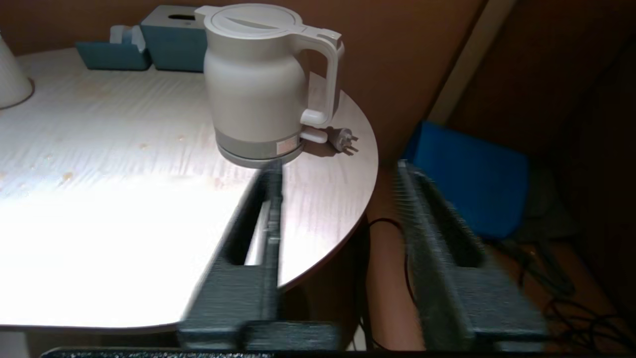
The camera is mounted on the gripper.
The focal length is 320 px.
Before I go further, how long is the grey-blue tissue box near column 105, row 55? 0.128 m
Pick the nearer of the white kettle near column 259, row 36 and the grey-blue tissue box near column 105, row 55. the white kettle
